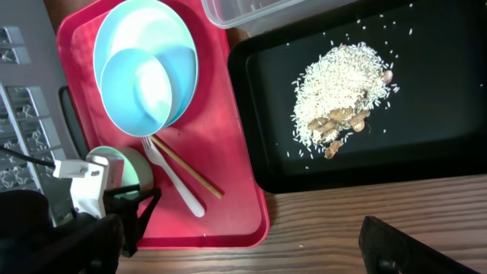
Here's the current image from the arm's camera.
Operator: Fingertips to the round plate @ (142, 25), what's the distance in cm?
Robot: Looks like 35.5 centimeters.
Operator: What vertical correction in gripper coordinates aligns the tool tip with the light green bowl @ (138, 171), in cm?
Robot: The gripper should go 13.5 centimeters down.
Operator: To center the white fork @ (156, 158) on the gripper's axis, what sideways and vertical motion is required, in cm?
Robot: The gripper should go 13.8 centimeters left and 12.5 centimeters down.
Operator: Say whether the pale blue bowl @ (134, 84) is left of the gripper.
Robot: yes
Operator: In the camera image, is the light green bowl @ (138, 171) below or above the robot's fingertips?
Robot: In the camera image, the light green bowl @ (138, 171) is above the robot's fingertips.
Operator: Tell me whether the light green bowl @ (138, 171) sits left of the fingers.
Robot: yes
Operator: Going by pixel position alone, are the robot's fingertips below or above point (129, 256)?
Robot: In the image, the robot's fingertips are above point (129, 256).
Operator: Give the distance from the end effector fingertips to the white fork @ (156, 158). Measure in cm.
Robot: roughly 33.0 centimeters
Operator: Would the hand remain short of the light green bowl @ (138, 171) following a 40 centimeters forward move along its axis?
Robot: no
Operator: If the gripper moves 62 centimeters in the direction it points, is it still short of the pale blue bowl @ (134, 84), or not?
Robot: no
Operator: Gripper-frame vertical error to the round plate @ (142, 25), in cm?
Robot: Shift 7.0 centimeters up.
